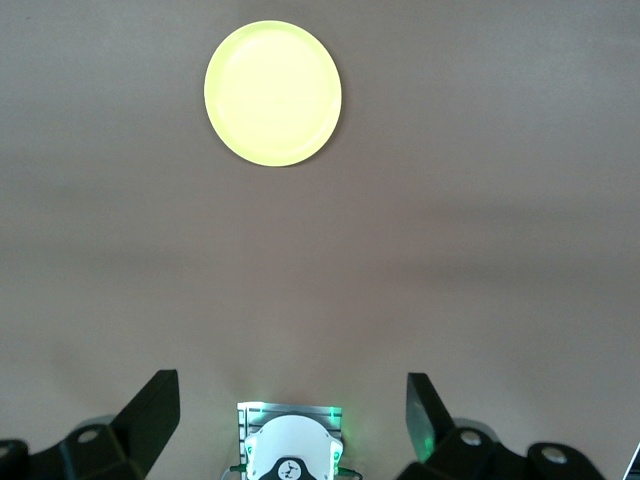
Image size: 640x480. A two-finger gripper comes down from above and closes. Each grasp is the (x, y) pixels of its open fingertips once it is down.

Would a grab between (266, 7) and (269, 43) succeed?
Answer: Yes

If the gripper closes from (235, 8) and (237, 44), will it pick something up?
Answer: No

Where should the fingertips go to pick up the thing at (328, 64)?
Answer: [[266, 171], [269, 145]]

